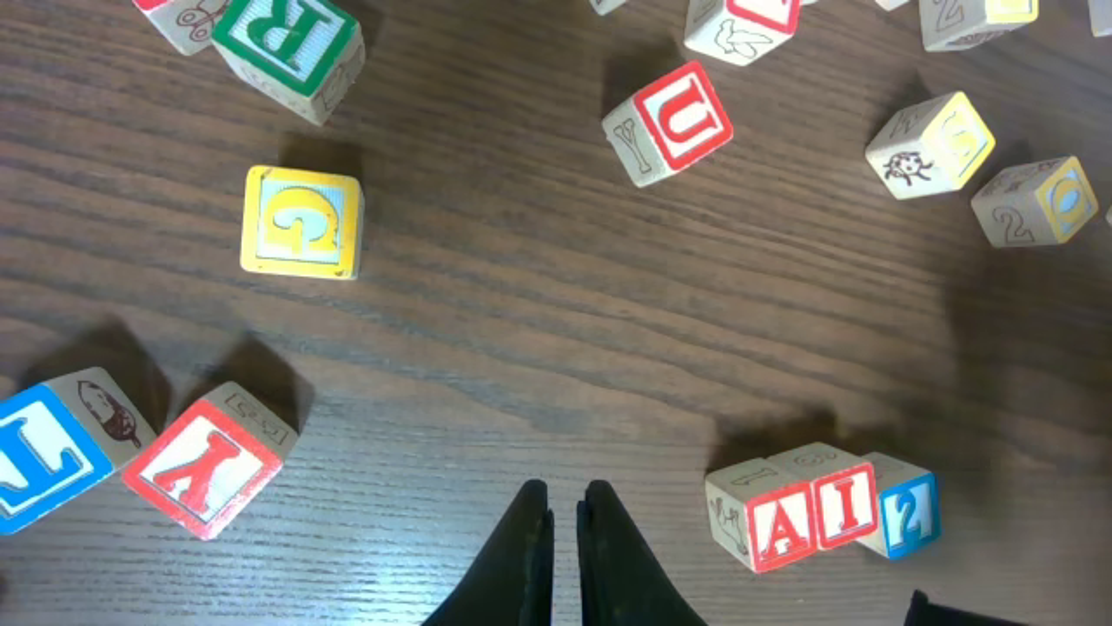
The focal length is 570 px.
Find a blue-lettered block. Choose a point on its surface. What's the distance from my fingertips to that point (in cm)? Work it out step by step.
Where the fingertips would meet: at (554, 513), depth: about 9.5 cm
Blue-lettered block: at (909, 529), depth: about 23.1 cm
Forward = object depth - fingertip depth = 23.1 - 9.5 = 13.6 cm
Right of the fingertips: about 14.6 cm
Down from the fingertips: about 5.6 cm
Distance = sqrt(forward^2 + right^2 + down^2) = sqrt(13.6^2 + 14.6^2 + 5.6^2) = 20.7 cm
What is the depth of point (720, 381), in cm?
23.7
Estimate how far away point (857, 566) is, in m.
0.263
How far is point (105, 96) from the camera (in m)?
0.171
